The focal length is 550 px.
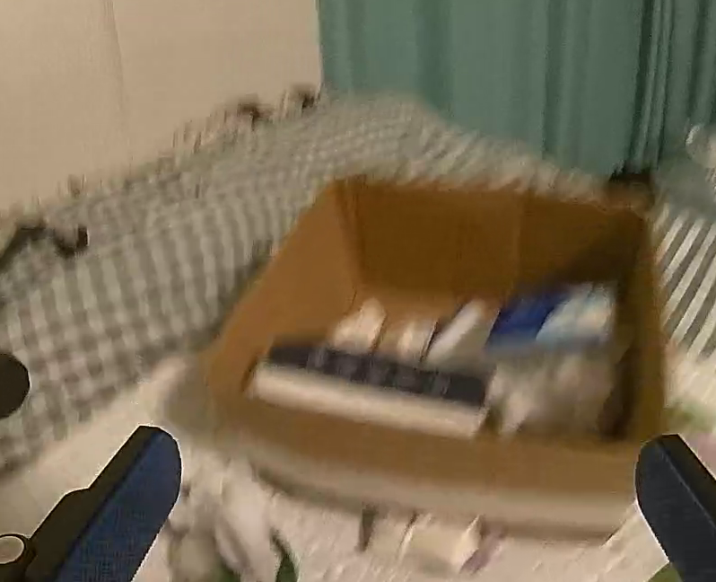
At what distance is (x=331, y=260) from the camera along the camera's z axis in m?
0.384

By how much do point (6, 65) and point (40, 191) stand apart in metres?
0.162

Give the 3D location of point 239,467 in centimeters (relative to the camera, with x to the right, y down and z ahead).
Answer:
(-7.5, 11.0, 32.8)

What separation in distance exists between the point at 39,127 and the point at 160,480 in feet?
2.029

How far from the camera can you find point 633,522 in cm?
27.9

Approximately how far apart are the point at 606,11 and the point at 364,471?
5.932 ft

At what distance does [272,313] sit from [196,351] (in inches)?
3.86

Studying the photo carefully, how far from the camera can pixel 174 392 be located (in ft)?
1.159

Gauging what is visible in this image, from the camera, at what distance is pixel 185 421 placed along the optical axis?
1.124 feet

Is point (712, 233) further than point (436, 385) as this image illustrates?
Yes

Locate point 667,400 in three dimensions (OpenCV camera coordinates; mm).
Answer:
(137, 50, 216)

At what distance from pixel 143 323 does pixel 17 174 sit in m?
0.355

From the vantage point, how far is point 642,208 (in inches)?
12.40

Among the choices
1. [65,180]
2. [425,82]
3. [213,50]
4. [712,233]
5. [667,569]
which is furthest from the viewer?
[425,82]

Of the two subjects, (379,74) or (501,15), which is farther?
(501,15)

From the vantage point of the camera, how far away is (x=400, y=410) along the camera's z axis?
260 mm

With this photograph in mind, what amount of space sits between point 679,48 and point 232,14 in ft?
6.008

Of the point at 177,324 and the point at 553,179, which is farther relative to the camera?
the point at 553,179

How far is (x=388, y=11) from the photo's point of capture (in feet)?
3.188

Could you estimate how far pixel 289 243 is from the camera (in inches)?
12.84

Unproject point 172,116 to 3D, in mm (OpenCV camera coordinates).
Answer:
(-253, -231, 690)

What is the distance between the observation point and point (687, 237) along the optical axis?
46.7 centimetres

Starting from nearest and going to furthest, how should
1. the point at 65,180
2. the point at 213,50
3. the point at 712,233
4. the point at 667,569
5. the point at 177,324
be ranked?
the point at 667,569 → the point at 177,324 → the point at 712,233 → the point at 65,180 → the point at 213,50
